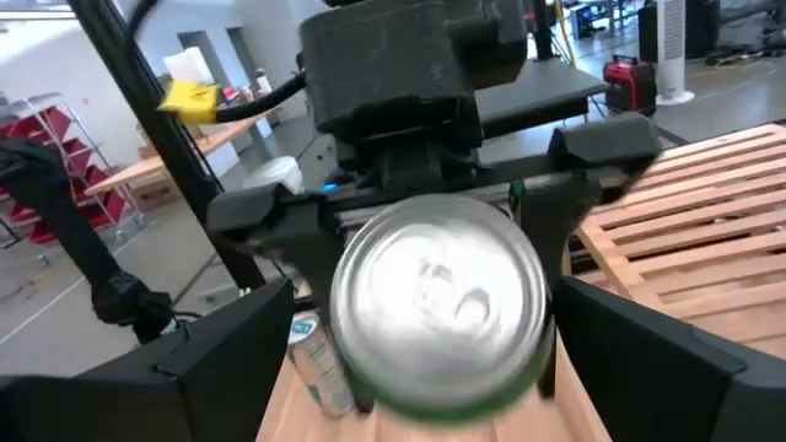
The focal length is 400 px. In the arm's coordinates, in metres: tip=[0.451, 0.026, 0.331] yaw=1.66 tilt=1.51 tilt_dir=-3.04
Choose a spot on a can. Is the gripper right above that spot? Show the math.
Can: pixel (443, 306)
Going straight down, the gripper lands at: (427, 290)
Error right in the picture ~ 0.004 m
Error up in the picture ~ -0.011 m
Picture right, in the arm's axes = (cos(yaw), sin(yaw)) = (cos(1.66), sin(1.66)) = (-0.089, 0.996)
Picture up, in the arm's axes = (-sin(yaw), cos(yaw)) = (-0.996, -0.089)
Move = error right * picture right + error up * picture up = 0.004 * (-0.089, 0.996) + (-0.011) * (-0.996, -0.089) = (0.011, 0.005) m
New position = tip + move = (0.451, 0.026) + (0.011, 0.005) = (0.462, 0.031) m
Distance to move = sqrt(0.011**2 + 0.005**2) = 0.012 m
Lined up (within 0.02 m)? 0.012 < 0.02, so yes
